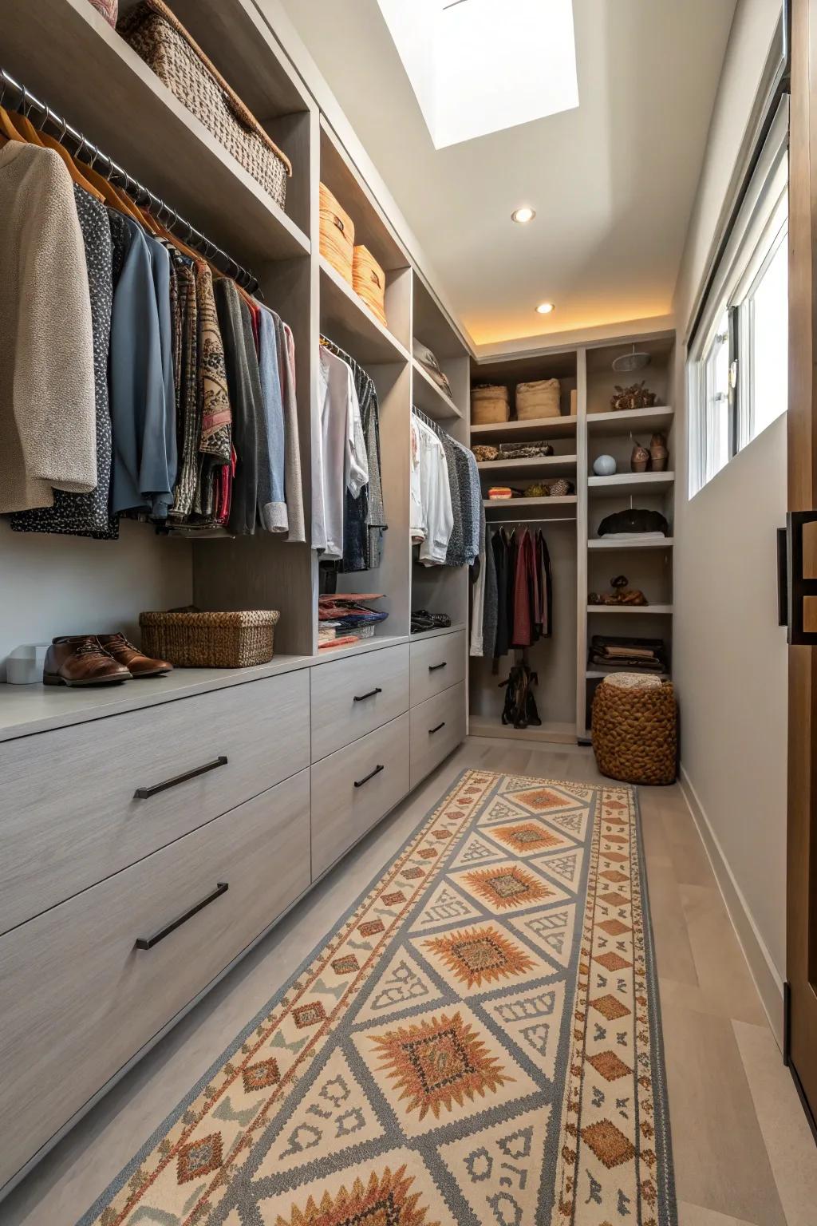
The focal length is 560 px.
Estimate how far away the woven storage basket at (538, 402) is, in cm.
348.4
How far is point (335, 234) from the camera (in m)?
1.823
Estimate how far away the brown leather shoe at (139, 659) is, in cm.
117.8
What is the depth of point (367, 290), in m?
2.089
